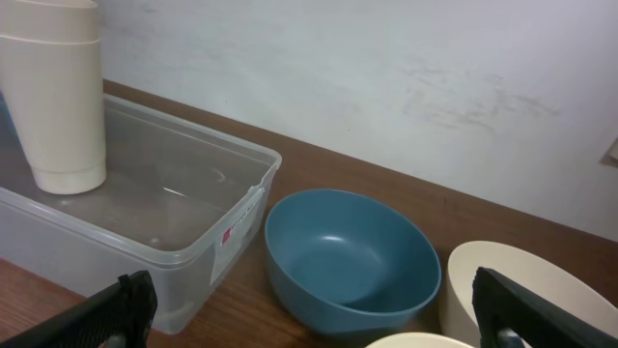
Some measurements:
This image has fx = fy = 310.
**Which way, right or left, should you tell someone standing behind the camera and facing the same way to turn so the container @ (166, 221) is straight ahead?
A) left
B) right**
A

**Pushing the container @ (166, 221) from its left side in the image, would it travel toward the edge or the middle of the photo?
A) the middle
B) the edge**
A

